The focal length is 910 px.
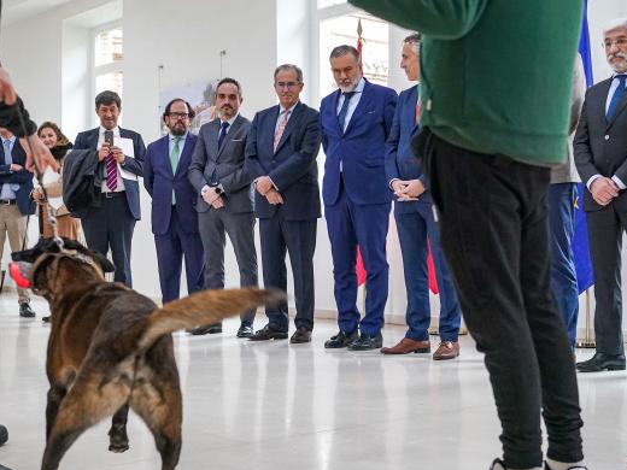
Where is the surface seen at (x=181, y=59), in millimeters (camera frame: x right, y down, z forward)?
(-1388, -1843, 9496)

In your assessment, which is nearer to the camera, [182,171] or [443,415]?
[443,415]

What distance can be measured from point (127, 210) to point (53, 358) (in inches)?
177

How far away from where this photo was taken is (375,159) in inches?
216

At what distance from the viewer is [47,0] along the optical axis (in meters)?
11.3

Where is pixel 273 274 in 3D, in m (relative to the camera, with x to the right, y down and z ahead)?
(-0.27, 0.26, 6.01)

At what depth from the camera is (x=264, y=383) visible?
4032mm

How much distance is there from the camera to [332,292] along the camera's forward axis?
26.0 feet

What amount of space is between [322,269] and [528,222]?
5.93 m

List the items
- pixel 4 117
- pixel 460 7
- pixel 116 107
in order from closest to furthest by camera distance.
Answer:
pixel 460 7 → pixel 4 117 → pixel 116 107

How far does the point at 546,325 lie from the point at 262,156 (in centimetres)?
407

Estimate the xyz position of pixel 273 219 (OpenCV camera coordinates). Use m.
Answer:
(-0.27, -0.10, 5.97)

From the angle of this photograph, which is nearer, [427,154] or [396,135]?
[427,154]

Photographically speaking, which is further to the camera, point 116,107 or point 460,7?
point 116,107

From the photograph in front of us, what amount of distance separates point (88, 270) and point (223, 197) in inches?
161

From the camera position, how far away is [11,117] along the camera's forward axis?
8.19 ft

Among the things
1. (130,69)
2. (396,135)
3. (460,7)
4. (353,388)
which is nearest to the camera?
(460,7)

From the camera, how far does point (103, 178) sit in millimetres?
6388

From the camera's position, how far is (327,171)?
5.71 meters

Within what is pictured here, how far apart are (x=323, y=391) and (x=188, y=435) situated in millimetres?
983

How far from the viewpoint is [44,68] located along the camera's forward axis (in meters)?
11.8

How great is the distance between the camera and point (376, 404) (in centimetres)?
349

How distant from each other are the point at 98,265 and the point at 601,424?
1821mm
